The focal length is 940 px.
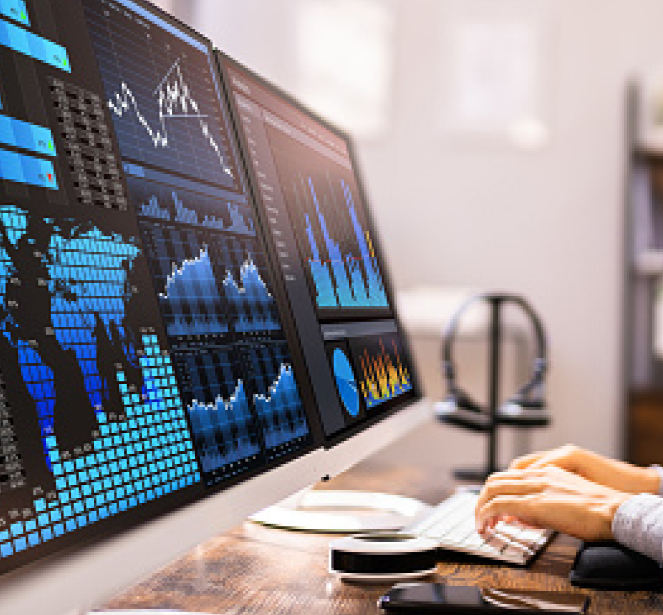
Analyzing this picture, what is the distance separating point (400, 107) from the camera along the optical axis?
3.85m

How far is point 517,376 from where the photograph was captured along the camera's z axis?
128 inches

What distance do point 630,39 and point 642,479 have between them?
10.1ft

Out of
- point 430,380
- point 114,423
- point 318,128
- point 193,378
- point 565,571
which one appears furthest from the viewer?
point 430,380

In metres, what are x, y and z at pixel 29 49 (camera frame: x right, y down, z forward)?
(-0.18, -0.16, 0.57)

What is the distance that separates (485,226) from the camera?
3.85 meters

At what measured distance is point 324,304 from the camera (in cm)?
103

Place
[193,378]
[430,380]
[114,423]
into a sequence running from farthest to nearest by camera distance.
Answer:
1. [430,380]
2. [193,378]
3. [114,423]

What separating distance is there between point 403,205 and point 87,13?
3257mm

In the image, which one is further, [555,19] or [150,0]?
[555,19]

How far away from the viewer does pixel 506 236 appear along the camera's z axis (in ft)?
12.6

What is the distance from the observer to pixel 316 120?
4.02ft

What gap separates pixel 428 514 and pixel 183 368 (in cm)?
45

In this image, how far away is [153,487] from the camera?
0.61 metres

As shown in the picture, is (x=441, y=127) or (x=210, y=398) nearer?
(x=210, y=398)

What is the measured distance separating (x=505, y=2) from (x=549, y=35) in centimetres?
22

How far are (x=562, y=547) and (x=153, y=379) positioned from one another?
0.54m

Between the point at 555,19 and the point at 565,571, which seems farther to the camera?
the point at 555,19

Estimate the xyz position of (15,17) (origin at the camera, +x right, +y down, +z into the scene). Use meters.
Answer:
(-0.19, -0.17, 0.56)

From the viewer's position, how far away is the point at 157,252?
26.5 inches

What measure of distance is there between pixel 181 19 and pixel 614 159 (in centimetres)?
328

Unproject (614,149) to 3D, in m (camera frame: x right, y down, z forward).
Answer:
(1.16, -0.65, 3.84)

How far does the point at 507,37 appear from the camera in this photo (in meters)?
3.89
